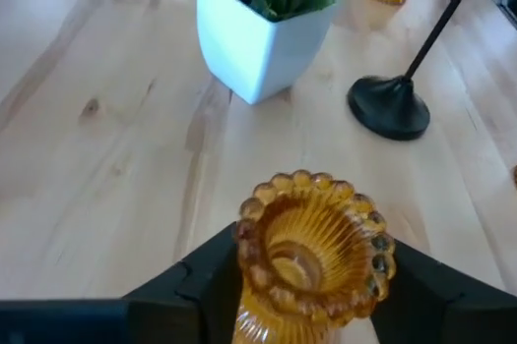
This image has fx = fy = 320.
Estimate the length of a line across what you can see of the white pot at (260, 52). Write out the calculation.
True size ≈ 8.0 cm
Edges: (202, 50), (315, 55)
Size in the image = √((315 − 202)² + (55 − 50)²) = 113 px
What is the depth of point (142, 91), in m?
0.218
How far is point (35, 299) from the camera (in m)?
0.135
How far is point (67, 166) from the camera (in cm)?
17.4
